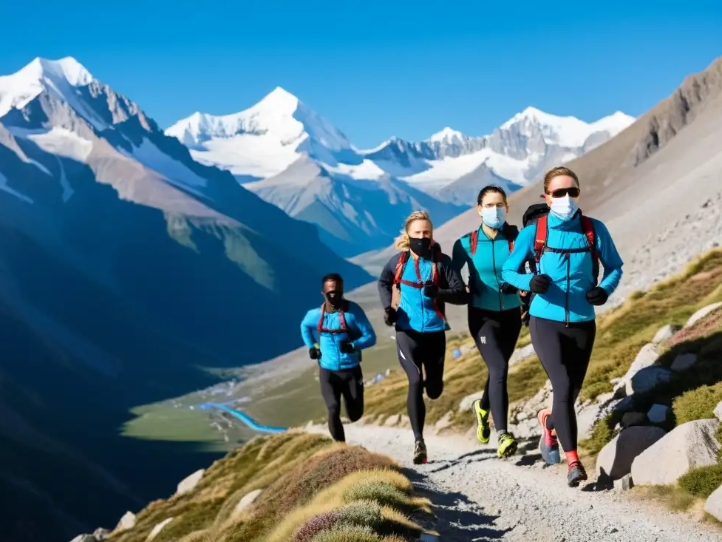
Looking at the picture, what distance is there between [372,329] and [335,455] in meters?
3.66

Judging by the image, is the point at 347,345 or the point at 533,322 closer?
the point at 533,322

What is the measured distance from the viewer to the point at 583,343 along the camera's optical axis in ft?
34.1

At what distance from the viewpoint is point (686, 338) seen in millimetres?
16385

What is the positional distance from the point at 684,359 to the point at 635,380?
117cm

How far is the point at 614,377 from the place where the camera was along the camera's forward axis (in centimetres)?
1725

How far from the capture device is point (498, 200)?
12.3 meters

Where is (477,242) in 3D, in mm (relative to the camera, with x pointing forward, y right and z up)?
(12742, 2263, 562)

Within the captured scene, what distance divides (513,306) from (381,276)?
2.69 metres

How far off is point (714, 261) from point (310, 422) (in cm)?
4490

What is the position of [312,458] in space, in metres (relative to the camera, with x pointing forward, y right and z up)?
(20.06, -1.49, -5.73)

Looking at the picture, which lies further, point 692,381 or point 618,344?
point 618,344

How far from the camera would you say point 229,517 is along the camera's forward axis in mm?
23934

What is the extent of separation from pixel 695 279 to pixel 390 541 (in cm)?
2640

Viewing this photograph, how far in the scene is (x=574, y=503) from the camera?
1088 centimetres

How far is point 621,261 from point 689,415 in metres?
3.94

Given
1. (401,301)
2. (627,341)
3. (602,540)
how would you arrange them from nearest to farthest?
(602,540), (401,301), (627,341)

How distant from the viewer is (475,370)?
37647 millimetres

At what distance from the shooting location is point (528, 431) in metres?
18.2

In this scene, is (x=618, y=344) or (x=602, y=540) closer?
(x=602, y=540)

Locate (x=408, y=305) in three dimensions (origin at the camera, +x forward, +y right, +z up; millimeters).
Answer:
(13351, 967, -710)

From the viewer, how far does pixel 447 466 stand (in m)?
16.2

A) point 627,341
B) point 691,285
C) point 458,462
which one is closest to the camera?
point 458,462
